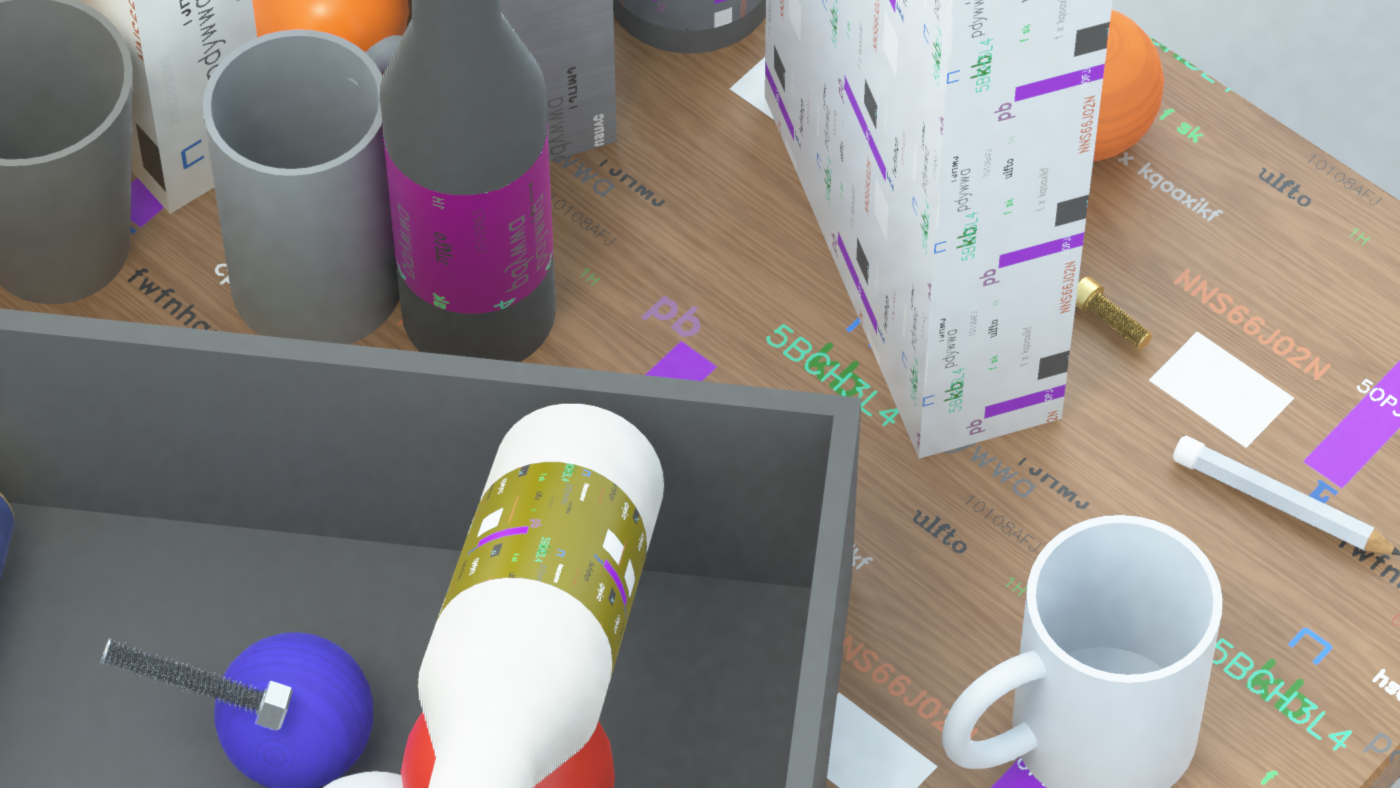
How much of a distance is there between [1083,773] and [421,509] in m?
0.262

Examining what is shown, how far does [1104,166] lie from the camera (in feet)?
5.732

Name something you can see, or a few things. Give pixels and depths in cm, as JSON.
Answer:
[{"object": "bolt", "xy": [232, 692], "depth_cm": 153.0}]

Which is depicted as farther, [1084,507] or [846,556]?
[1084,507]

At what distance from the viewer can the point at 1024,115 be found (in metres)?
1.507

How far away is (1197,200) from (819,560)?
310 millimetres

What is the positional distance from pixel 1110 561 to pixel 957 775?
3.85 inches

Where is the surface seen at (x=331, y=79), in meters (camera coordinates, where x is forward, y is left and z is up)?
(1.659, 0.139, 0.118)

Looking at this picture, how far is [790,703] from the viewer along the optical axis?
160.8cm

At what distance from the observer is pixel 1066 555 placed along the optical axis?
61.21 inches

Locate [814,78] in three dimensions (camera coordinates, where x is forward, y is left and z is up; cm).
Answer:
(166.9, -4.3, 12.0)

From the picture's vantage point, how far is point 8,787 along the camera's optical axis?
158.9 cm

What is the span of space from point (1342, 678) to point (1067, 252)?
189mm

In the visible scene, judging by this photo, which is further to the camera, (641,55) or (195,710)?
(641,55)

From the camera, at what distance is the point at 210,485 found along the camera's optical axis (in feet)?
5.341

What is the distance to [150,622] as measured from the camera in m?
1.627

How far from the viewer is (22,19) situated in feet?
5.470

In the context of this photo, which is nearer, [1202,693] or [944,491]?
[1202,693]
